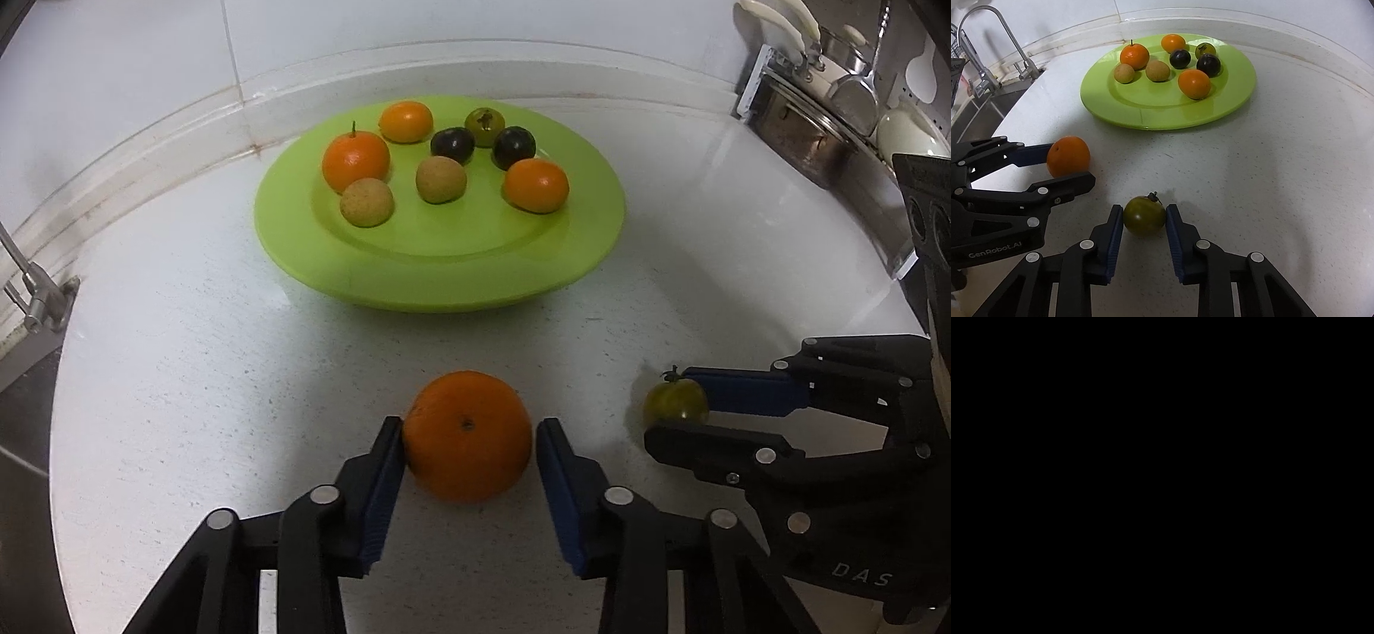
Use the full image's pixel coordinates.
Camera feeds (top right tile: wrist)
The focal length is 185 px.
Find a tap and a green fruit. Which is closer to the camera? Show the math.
Tap: pixel (1013, 38), depth ≈ 25.9 cm
Green fruit: pixel (1144, 220), depth ≈ 10.8 cm
Comparison: 10.8 < 25.9
Answer: green fruit
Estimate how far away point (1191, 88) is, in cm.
16.3
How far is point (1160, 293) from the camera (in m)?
0.100
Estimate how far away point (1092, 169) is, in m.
0.164
